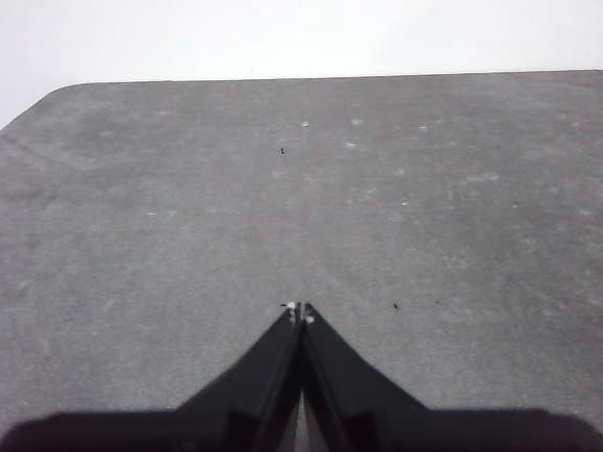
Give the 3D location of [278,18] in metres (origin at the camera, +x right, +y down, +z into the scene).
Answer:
(-0.034, -0.311, 0.709)

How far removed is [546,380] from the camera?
25.9cm

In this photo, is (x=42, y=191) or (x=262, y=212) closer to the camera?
(x=262, y=212)

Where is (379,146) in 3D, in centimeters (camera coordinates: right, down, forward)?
(8.7, -8.9, 52.7)

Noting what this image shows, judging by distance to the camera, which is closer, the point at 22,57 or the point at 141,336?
the point at 141,336

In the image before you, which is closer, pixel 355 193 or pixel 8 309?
pixel 8 309

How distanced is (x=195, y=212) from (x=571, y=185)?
0.347 metres

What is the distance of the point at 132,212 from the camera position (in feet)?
1.364

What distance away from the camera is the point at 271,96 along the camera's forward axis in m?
0.680

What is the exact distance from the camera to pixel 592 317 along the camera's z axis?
29.8 centimetres

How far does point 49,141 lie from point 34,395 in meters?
0.386

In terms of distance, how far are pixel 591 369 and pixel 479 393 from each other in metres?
0.068

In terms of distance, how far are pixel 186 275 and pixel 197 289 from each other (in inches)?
0.71

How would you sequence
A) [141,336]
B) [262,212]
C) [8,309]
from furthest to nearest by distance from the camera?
1. [262,212]
2. [8,309]
3. [141,336]

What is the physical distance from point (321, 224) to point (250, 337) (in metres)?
0.136

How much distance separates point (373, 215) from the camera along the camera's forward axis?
405mm

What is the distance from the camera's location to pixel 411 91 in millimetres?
687

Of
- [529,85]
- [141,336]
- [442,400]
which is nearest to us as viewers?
[442,400]

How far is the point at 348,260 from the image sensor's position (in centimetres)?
35.1

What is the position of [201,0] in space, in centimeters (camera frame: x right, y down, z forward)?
(-14.6, -32.9, 69.2)

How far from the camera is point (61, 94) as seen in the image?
0.706m

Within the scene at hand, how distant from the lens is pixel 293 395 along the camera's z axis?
0.376 feet

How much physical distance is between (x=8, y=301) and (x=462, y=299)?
305 millimetres
